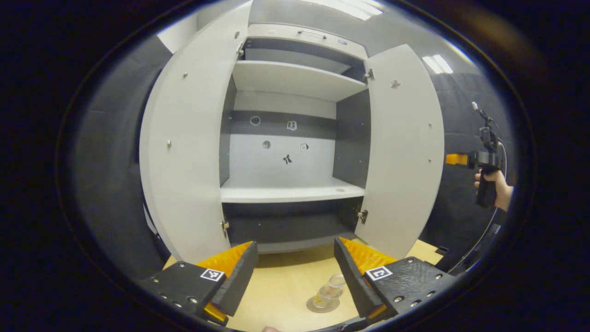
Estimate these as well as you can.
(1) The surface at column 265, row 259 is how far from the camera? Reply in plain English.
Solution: Estimated at 448 mm.
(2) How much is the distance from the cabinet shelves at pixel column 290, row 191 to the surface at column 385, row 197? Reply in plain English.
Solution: approx 311 mm
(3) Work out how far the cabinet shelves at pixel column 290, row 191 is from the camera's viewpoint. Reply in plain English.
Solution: About 470 mm from the camera.
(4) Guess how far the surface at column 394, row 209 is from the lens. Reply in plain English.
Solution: The camera is 352 mm from the surface at column 394, row 209.
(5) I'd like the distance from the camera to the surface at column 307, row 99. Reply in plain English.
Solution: I'd say 654 mm.
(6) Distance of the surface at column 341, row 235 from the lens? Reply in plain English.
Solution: Maybe 467 mm.
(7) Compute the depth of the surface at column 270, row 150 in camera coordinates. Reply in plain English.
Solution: The depth is 660 mm.
